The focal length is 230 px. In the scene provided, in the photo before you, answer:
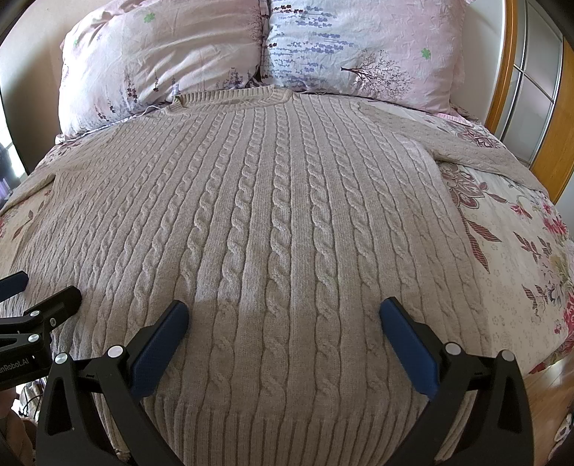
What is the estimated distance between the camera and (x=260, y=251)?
0.428ft

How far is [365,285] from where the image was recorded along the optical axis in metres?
0.117

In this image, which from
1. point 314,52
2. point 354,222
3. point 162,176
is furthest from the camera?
point 314,52

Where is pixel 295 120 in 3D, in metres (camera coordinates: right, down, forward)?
(0.010, -0.141, 0.262)

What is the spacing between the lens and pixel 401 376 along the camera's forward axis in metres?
0.083

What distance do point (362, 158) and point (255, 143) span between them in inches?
4.20

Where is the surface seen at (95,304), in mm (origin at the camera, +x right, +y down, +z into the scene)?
(-120, 44, 100)

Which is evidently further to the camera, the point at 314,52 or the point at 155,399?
the point at 314,52

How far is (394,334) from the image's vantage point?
8.8cm

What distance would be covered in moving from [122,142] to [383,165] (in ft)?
1.161

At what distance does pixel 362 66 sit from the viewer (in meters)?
0.320

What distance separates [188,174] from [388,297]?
0.181 m

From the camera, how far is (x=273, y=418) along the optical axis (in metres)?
0.074

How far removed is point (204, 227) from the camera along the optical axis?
0.141 m

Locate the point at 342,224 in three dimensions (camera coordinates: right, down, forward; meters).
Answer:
(0.035, -0.005, 0.144)

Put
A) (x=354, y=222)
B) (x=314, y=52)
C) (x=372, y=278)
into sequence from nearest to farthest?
(x=372, y=278), (x=354, y=222), (x=314, y=52)

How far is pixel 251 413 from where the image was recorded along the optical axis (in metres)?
0.075

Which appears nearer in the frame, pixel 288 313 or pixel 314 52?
pixel 288 313

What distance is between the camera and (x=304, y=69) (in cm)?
33.3

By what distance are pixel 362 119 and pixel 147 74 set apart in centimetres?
38.3

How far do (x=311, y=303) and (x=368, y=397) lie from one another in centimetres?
5.6

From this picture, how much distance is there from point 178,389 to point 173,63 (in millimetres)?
455

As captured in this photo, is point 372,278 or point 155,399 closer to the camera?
point 155,399
